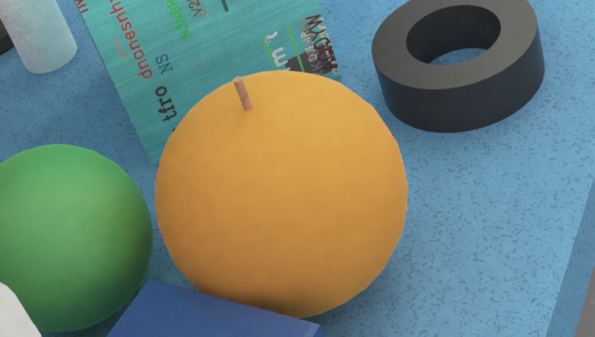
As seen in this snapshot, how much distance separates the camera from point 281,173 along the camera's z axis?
1.076ft

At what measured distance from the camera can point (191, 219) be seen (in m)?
0.34

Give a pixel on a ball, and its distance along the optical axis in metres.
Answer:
(71, 235), 0.356 metres

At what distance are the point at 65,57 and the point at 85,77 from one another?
15mm

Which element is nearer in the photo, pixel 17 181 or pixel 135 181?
pixel 17 181

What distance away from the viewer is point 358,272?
343 millimetres

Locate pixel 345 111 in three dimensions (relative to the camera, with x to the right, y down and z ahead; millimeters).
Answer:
(13, -15, 342)

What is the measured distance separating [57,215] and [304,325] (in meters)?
0.08

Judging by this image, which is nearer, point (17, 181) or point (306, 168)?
point (306, 168)

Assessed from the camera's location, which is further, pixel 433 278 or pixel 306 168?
pixel 433 278

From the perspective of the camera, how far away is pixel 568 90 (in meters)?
0.41

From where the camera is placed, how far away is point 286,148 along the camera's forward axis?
0.33m

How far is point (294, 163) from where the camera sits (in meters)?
0.33

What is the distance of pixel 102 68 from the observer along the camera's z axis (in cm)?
49.5

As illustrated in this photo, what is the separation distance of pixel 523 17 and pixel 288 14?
0.08 metres

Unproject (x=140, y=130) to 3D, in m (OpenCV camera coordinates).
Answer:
(-0.053, -0.013, 0.430)

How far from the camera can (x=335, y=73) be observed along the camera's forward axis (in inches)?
17.57

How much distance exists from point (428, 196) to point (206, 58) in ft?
0.29
